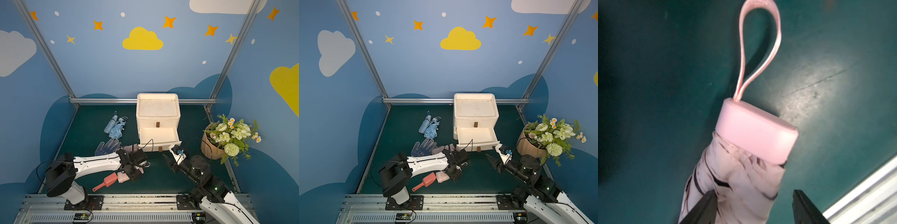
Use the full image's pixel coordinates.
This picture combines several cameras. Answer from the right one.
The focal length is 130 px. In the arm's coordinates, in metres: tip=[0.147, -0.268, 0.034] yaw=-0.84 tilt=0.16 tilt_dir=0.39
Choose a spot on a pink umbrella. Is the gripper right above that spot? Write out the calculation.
Pink umbrella: pixel (743, 174)
Going straight down, the gripper lands at: (755, 192)
Gap right in the image ≈ -0.009 m
Gap up in the image ≈ 0.018 m
Image right, in the arm's axes = (cos(yaw), sin(yaw)) = (cos(-0.84), sin(-0.84)) = (0.667, -0.745)
Image up, in the arm's axes = (-sin(yaw), cos(yaw)) = (0.745, 0.667)
Move = gap right × image right + gap up × image up = -0.009 × (0.667, -0.745) + 0.018 × (0.745, 0.667) = (0.007, 0.019) m
Target = tip + move = (0.147, -0.268) + (0.007, 0.019) = (0.154, -0.249) m
Distance to move = √(0.007² + 0.019²) = 0.02025 m
Lined up (within 0.02 m)? 0.02025 ≥ 0.02, so no
